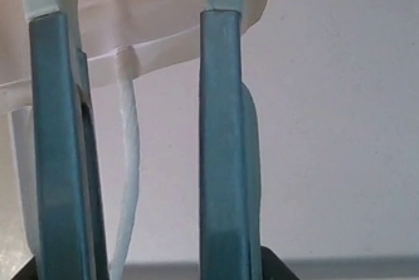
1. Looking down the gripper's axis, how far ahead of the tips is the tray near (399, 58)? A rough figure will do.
18 cm
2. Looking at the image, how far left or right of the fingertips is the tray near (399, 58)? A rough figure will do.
13 cm to the right
